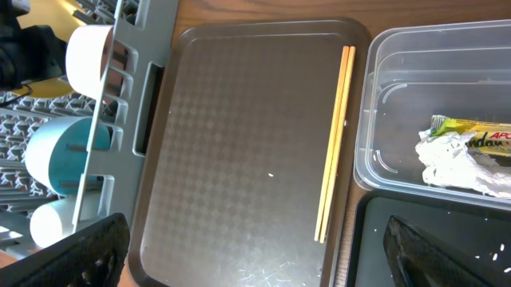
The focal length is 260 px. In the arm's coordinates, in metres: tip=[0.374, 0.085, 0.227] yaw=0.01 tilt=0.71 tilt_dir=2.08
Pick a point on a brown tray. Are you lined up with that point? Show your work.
Brown tray: at (226, 212)
Spot straight below the gripper: (328, 205)
Error right in the picture ≈ -0.134 m
Error up in the picture ≈ -0.013 m
Picture right, in the arm's axes = (cos(yaw), sin(yaw)) = (cos(0.01), sin(0.01)) = (1.000, 0.010)
Picture up, in the arm's axes = (-sin(yaw), cos(yaw)) = (-0.010, 1.000)
Move = error right × picture right + error up × picture up = -0.134 × (1.000, 0.010) + (-0.013) × (-0.010, 1.000) = (-0.134, -0.014) m
New position = tip + move = (0.374, 0.085) + (-0.134, -0.014) = (0.240, 0.071) m
Length of the move = √((-0.134)² + (-0.014)²) = 0.135 m
Lined up (within 0.02 m)? 0.135 ≥ 0.02, so no
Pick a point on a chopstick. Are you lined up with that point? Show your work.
Chopstick: at (346, 48)
Spot straight below the gripper: (328, 205)
Error right in the picture ≈ 0.032 m
Error up in the picture ≈ 0.190 m
Picture right, in the arm's axes = (cos(yaw), sin(yaw)) = (cos(0.01), sin(0.01)) = (1.000, 0.010)
Picture up, in the arm's axes = (-sin(yaw), cos(yaw)) = (-0.010, 1.000)
Move = error right × picture right + error up × picture up = 0.032 × (1.000, 0.010) + 0.190 × (-0.010, 1.000) = (0.030, 0.190) m
New position = tip + move = (0.374, 0.085) + (0.030, 0.190) = (0.404, 0.275) m
Length of the move = √(0.030² + 0.190²) = 0.192 m
Lined up (within 0.02 m)? 0.192 ≥ 0.02, so no
